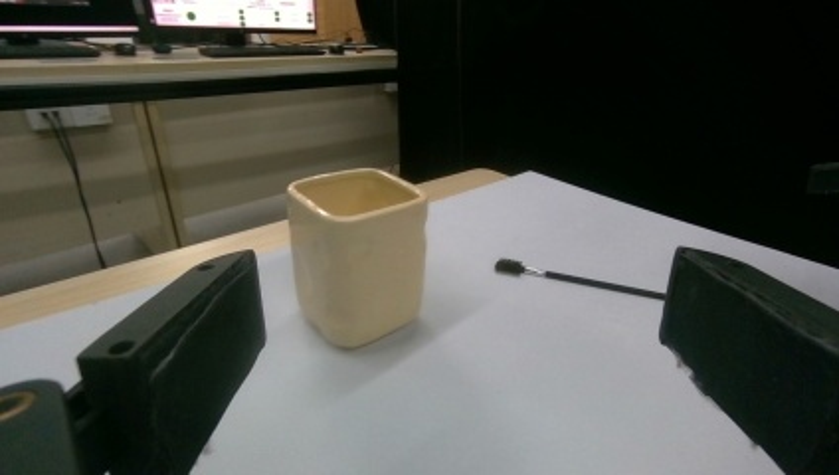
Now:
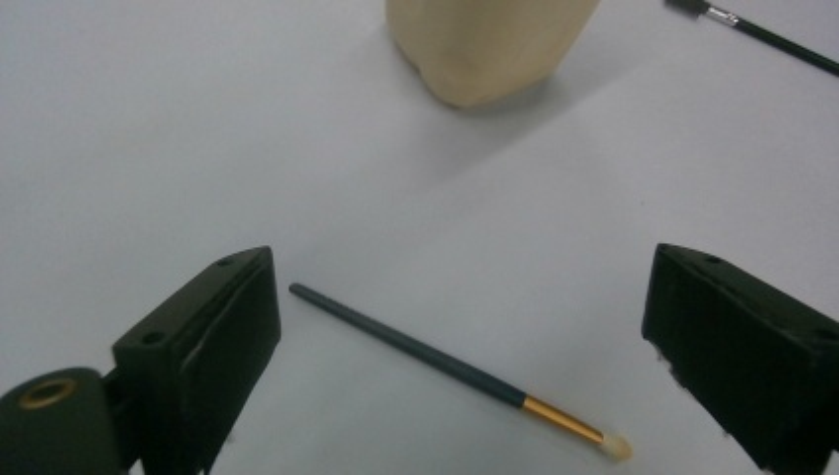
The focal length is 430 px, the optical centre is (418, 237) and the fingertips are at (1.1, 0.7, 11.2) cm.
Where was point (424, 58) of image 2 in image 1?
[319, 318]
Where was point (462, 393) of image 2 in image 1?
out of view
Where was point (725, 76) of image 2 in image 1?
[546, 304]
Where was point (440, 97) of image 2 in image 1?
[335, 344]
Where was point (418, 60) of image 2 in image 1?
[316, 322]
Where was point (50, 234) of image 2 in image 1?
out of view
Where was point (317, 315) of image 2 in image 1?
out of view
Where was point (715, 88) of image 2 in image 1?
[541, 311]
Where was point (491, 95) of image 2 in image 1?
[371, 336]
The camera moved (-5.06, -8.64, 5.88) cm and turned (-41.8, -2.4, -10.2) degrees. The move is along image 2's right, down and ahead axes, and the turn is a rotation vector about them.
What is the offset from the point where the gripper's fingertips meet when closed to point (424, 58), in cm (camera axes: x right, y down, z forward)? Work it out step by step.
In image 1: (319, 318)
Lens distortion: small
Without the rotation = (319, 318) rotated by (41.8, 2.4, 10.2) degrees = (341, -42)
Parallax in y = -42 - 58 = -100 px
Pixels from centre = -42 - 237 = -279 px
Depth = (focal length × move down - pixels from centre × move ahead) / parallax = (430 × (-8.64) - (-279) × 5.88) / (-100) = (-3715.2 - (-1640.52)) / (-100) = -2074.68 / (-100) = 20.7 cm
Right of the camera = (x - centre x) × depth / focal length = (424 - 418) × 20.7 / 430 = 0.3 cm
Down from the camera = (y - centre y) × depth / focal length = (58 - 237) × 20.7 / 430 = -8.6 cm
From the fingertips = (right, down, depth) - fingertips = (0.3, -8.6, 20.7) - (1.1, 0.7, 11.2) = (-0.8, -9.3, 9.5) cm
If I closed now, would that point be between the fingertips? no
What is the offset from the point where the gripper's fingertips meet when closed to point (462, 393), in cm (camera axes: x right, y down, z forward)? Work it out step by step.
In image 1: out of view, so can't triangulate
Estimated depth ≈ 18.1 cm
Right of the camera = (x - centre x) × depth / focal length = (462 - 418) × 18.1 / 430 = 1.9 cm
Down from the camera = (y - centre y) × depth / focal length = (393 - 237) × 18.1 / 430 = 6.6 cm
From the fingertips = (right, down, depth) - fingertips = (1.9, 6.6, 18.1) - (1.1, 0.7, 11.2) = (0.8, 5.9, 6.9) cm
If I closed now, would that point be between the fingertips? no
